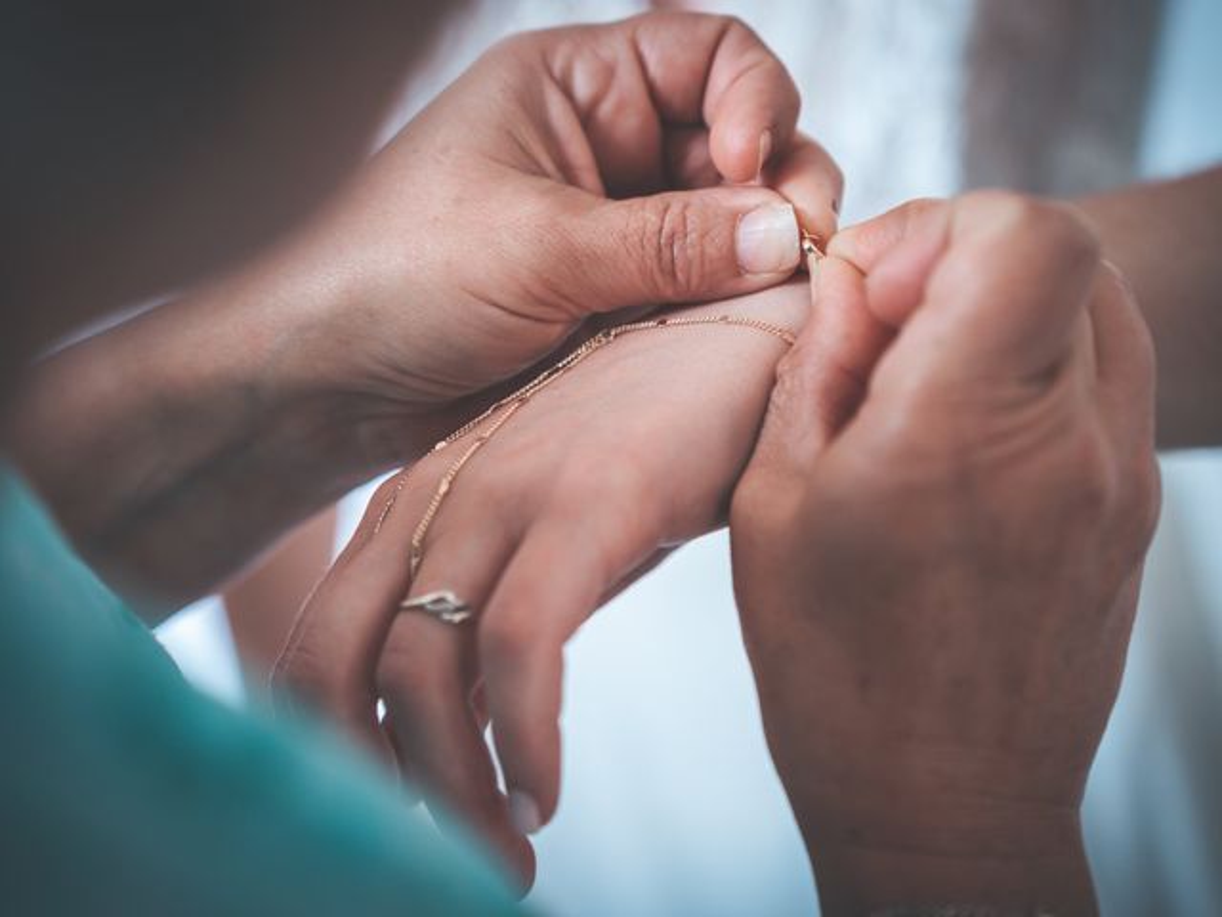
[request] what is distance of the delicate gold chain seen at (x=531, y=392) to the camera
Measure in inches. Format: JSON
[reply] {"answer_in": 13.4}
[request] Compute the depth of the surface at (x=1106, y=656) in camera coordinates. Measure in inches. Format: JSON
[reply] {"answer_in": 11.2}
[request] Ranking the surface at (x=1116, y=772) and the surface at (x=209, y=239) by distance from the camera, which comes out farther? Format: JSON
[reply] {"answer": "surface at (x=1116, y=772)"}
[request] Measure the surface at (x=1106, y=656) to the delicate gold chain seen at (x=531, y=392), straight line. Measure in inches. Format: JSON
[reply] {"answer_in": 4.7}
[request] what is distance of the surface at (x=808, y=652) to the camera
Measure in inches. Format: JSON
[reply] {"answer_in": 11.0}
